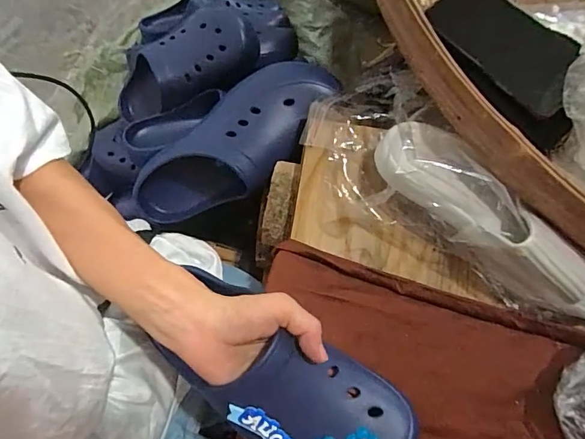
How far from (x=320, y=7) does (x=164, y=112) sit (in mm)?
493

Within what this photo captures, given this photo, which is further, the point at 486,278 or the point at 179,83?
the point at 179,83

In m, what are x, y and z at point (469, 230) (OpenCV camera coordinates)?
(0.164, 0.010, 0.408)

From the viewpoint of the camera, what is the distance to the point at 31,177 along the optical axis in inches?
13.37

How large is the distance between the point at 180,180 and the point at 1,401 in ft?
1.313

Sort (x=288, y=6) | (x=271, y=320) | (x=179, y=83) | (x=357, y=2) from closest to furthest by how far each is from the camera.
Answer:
(x=271, y=320) < (x=179, y=83) < (x=288, y=6) < (x=357, y=2)

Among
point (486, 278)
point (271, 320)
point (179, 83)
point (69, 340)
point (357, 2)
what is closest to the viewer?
point (69, 340)

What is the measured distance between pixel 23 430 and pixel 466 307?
1.247ft

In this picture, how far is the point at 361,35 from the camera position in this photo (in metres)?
1.422

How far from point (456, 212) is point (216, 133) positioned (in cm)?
30.0

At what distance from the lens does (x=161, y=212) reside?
628mm

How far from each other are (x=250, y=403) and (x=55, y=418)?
132mm

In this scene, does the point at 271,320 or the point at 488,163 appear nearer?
the point at 271,320

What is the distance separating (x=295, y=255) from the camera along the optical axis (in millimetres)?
448

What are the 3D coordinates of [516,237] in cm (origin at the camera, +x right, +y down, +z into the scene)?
(19.3, 1.5, 38.0)

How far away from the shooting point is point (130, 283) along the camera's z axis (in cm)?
33.4

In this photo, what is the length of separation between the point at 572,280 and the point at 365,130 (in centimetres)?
25.1

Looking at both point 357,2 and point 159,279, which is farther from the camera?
point 357,2

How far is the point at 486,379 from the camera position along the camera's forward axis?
419 millimetres

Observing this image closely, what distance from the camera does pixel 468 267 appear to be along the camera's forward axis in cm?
45.4

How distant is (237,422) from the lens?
0.339 metres

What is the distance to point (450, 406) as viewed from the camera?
0.409 metres

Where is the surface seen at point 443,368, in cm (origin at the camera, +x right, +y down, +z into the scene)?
(14.3, 14.1, 41.8)
